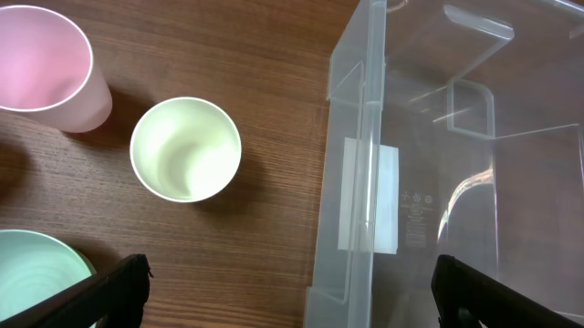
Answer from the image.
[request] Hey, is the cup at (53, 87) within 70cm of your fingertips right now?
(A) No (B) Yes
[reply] (B)
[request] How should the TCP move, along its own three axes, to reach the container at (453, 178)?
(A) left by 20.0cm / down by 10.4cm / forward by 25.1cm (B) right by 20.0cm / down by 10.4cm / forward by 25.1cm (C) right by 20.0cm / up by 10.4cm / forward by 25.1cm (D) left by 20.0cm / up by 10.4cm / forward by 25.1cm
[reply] (B)
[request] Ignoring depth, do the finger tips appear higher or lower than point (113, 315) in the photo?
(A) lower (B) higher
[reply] (B)
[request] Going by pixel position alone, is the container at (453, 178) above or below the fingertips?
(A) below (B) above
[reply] (B)
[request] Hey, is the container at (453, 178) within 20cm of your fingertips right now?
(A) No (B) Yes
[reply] (A)
